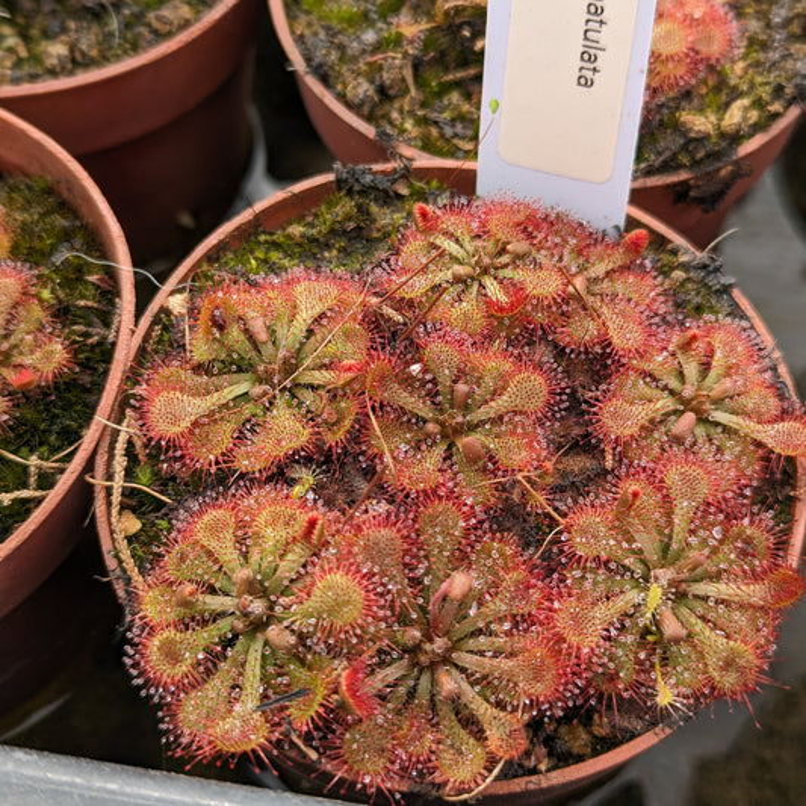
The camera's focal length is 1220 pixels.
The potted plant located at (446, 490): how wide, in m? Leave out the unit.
0.088
